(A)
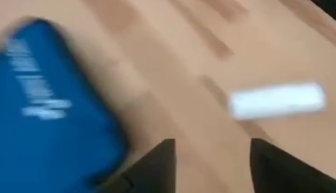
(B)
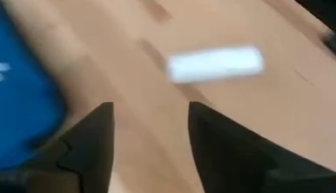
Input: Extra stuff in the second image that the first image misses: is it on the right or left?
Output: right
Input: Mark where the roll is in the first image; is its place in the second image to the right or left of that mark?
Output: left
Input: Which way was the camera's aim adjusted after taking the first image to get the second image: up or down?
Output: down
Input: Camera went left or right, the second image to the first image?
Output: left
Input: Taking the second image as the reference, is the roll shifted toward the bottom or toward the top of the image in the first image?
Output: toward the bottom
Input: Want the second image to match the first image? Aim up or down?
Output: up
